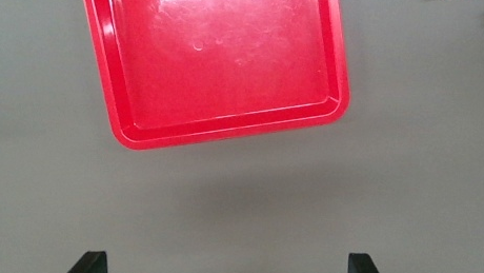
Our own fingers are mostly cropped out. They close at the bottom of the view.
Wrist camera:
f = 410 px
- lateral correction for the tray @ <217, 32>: left
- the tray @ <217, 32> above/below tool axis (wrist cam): 0.131 m up
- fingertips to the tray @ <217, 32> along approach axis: 0.414 m
